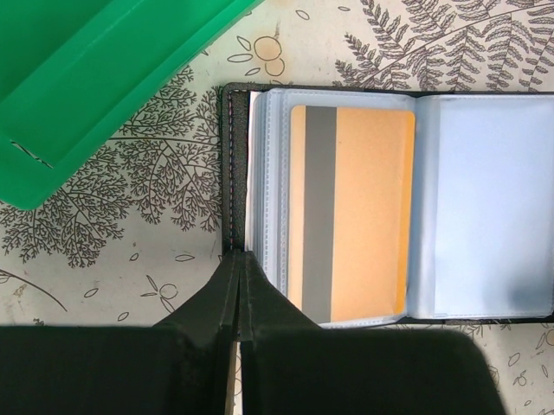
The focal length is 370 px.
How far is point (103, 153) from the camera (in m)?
0.14
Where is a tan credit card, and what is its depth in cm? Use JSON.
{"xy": [351, 142], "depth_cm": 14.1}
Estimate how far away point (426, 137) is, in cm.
14.9
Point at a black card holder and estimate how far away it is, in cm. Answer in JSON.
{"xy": [235, 91], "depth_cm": 14.2}
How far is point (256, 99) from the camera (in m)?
0.14
